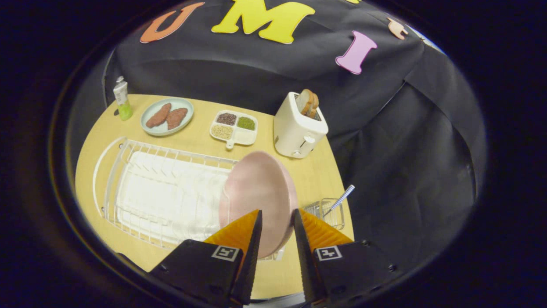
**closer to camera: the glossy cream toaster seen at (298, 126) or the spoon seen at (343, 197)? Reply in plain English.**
The nearer one is the spoon.

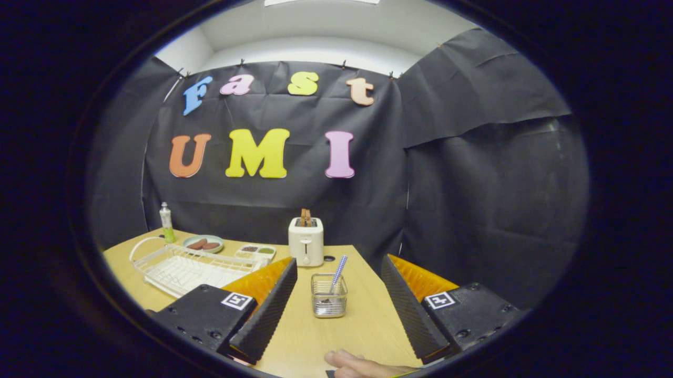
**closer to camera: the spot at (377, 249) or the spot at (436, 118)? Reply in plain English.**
The nearer one is the spot at (436, 118).

